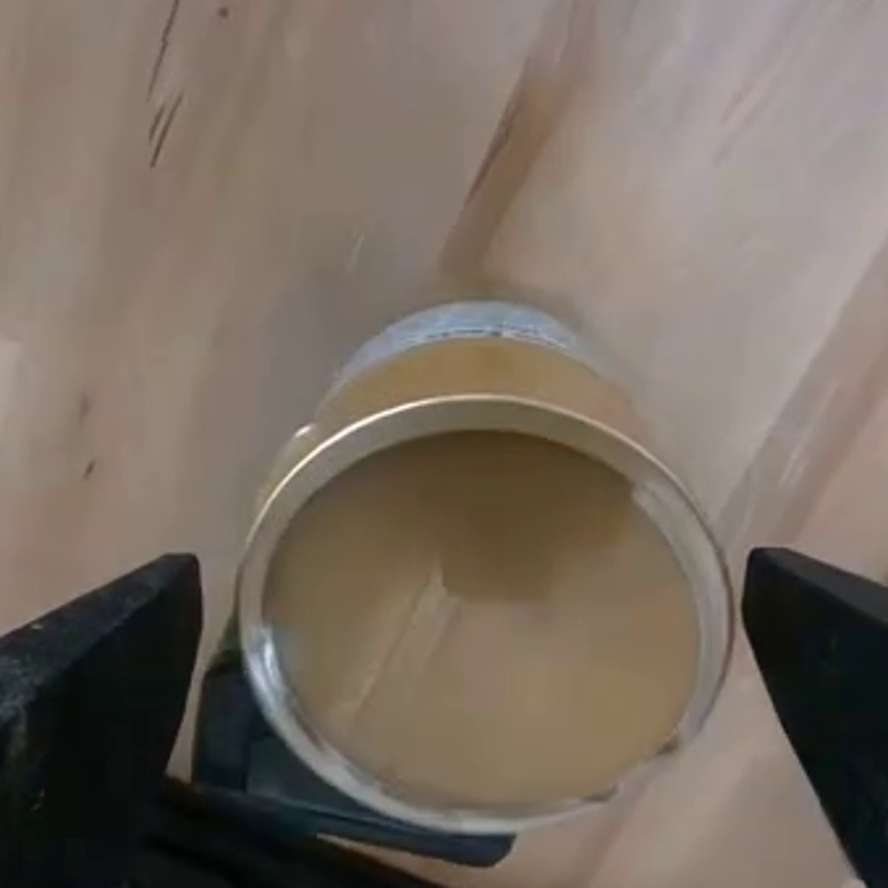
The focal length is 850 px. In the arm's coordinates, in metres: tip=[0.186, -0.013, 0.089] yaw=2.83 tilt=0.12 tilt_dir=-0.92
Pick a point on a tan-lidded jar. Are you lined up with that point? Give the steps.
Tan-lidded jar: at (488, 622)
Spot straight below the gripper: (463, 584)
Offset right in the picture ≈ 0.003 m
Offset up in the picture ≈ -0.001 m
Picture right, in the arm's axes = (cos(yaw), sin(yaw)) = (cos(2.83), sin(2.83)) = (-0.952, 0.307)
Picture up, in the arm's axes = (-sin(yaw), cos(yaw)) = (-0.307, -0.952)
Move = offset right · picture right + offset up · picture up = 0.003 · (-0.952, 0.307) + (-0.001) · (-0.307, -0.952) = (-0.003, 0.002) m
New position = tip + move = (0.186, -0.013) + (-0.003, 0.002) = (0.183, -0.011) m
Length of the move = √((-0.003)² + 0.002²) = 0.004 m
Lined up (within 0.02 m)? 0.004 < 0.02, so yes
